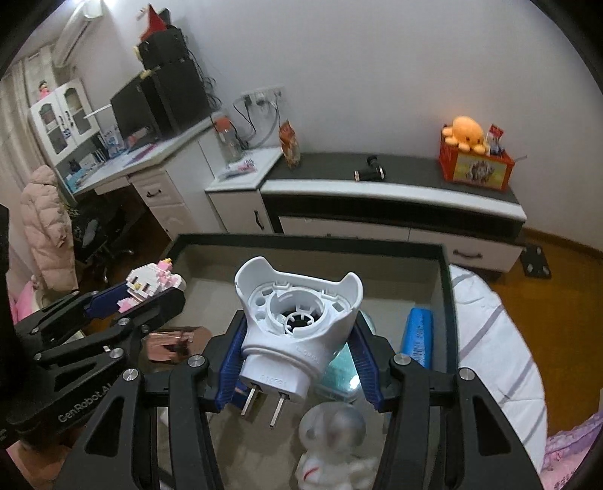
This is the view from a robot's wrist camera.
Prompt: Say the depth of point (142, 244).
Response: about 1679 millimeters

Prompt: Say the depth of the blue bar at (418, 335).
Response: about 162 millimeters

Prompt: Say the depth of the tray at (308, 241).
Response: about 209 millimeters

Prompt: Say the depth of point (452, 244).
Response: about 824 millimeters

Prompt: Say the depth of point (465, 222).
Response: about 742 millimeters

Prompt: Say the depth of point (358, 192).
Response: about 838 millimeters

